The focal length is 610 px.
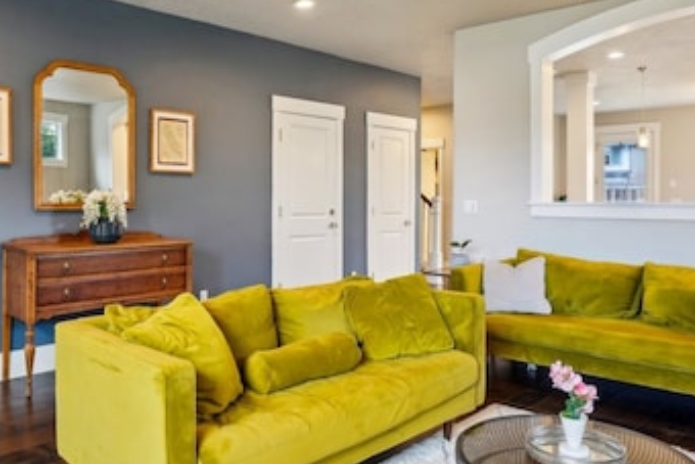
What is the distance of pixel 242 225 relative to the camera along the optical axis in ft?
17.7

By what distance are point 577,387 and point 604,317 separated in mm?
2110

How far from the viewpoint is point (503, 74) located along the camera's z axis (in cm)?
495

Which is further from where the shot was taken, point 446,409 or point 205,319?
point 446,409

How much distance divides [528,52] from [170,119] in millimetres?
2846

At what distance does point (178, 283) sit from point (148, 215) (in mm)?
784

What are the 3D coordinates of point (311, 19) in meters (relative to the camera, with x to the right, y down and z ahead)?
(-0.30, -1.73, 4.87)

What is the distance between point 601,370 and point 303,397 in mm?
2014

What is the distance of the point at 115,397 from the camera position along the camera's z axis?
2.07 meters

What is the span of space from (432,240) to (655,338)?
611 cm

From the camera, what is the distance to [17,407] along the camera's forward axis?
133 inches

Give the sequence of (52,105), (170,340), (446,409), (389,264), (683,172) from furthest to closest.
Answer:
(683,172)
(389,264)
(52,105)
(446,409)
(170,340)

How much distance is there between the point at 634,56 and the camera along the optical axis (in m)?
6.24

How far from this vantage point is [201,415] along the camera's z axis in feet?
7.09

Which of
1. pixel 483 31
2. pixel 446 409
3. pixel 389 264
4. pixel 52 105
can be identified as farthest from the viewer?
pixel 389 264

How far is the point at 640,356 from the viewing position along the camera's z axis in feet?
11.2

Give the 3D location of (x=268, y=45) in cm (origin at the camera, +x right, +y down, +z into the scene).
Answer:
(-73, -171, 550)

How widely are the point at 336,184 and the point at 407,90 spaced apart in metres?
1.66

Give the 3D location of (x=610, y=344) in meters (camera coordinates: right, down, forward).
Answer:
(1.43, 0.61, 3.52)

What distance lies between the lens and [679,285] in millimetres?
3827

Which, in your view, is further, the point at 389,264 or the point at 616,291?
the point at 389,264

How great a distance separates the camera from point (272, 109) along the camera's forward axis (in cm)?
556
